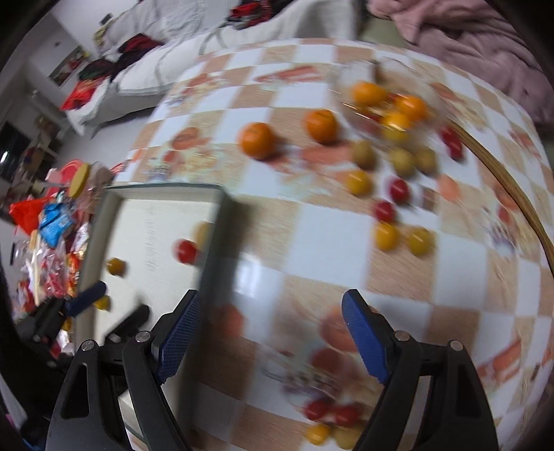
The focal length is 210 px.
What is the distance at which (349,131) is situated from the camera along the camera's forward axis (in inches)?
7.82

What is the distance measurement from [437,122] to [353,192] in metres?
0.130

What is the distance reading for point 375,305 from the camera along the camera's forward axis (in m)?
0.149

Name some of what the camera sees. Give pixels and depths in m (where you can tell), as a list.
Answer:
- curved wooden strip [512,187]
- tray [222,226]: 0.183 m

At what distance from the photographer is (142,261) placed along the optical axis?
0.697ft

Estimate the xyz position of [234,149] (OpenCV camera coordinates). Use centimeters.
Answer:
(-4.3, -10.0, 22.8)

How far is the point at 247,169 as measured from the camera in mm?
215

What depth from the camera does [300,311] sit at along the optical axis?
16.3 centimetres

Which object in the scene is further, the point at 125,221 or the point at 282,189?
the point at 125,221

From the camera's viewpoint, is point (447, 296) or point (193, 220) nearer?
point (447, 296)

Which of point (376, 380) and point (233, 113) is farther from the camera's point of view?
point (233, 113)

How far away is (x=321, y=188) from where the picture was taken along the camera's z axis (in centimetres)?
18.8

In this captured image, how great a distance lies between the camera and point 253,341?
0.164m

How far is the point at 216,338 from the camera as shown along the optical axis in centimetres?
17.2

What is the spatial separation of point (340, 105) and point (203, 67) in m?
0.353

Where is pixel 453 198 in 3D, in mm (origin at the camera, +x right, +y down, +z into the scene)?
(179, -37, 151)

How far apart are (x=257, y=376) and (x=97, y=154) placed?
2.432 metres

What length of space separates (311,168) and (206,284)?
144mm
